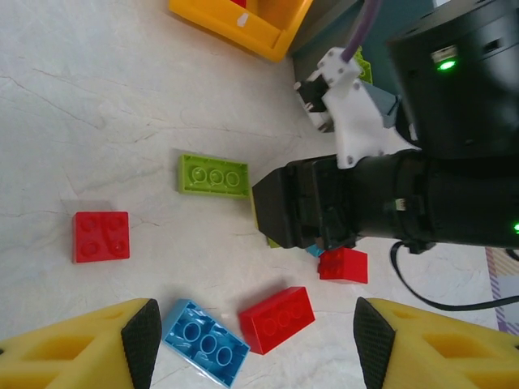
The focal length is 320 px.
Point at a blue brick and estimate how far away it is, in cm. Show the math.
Location: (191, 332)
Endpoints: (190, 361), (218, 324)
Apparent span = √((218 - 190)² + (361 - 324)²) = 46 px
Physical span ≈ 3.0 cm
Depth = focal length × physical span / apparent span = 320 × 3.0 / 46 = 20.9 cm
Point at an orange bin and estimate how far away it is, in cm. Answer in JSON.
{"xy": [265, 26], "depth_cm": 30.2}
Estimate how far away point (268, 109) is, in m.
0.340
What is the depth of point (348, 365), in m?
0.325
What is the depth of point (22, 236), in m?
0.192
